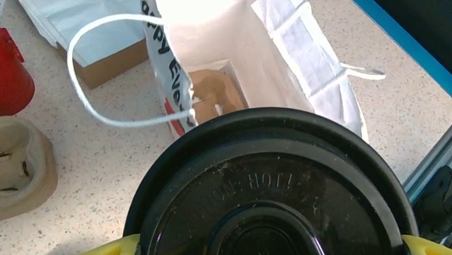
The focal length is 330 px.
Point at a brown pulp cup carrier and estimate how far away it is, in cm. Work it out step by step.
Position in the image: (25, 161)
Opposite edges: (27, 121), (27, 211)
Size in the image = 211 - 121 = 90 px
Real size: about 10.2 cm
Distance = focal length * real size / size in the image = 330 * 10.2 / 90 = 37.4 cm
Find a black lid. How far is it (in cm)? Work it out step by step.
Position in the image: (270, 239)
Opposite edges: (127, 223), (398, 223)
Size in the image = 398 - 127 = 271 px
Real size: about 7.5 cm
Distance = focal length * real size / size in the image = 330 * 7.5 / 271 = 9.1 cm
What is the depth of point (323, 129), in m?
0.096
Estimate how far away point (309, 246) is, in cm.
8.6
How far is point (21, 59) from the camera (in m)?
0.438
